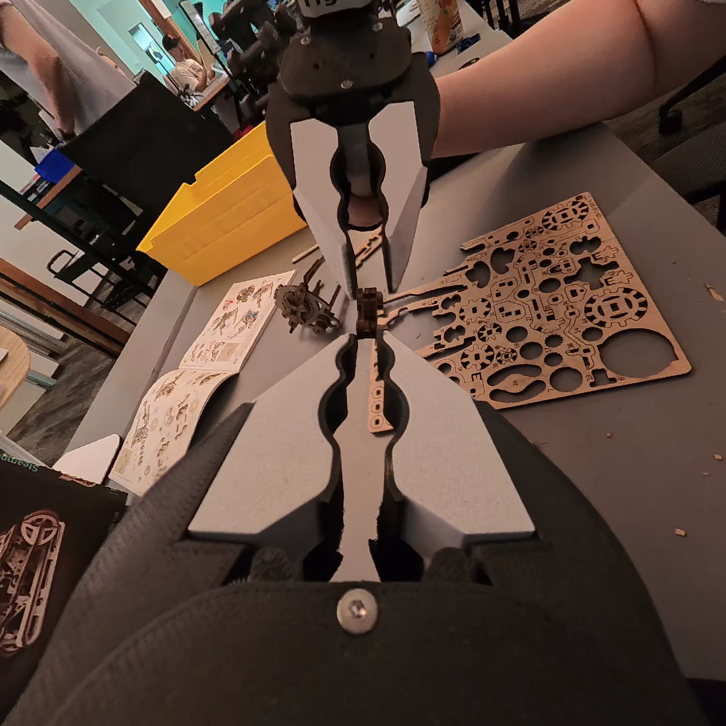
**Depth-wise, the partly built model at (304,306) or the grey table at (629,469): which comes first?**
the grey table

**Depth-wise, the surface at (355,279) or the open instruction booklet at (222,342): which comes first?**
the surface at (355,279)

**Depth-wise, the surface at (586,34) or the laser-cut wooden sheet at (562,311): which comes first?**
the laser-cut wooden sheet at (562,311)

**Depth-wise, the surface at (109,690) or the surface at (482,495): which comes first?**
the surface at (109,690)

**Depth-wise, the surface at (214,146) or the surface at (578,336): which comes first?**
the surface at (578,336)

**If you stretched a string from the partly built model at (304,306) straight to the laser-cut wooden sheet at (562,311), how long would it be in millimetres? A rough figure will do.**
207 mm

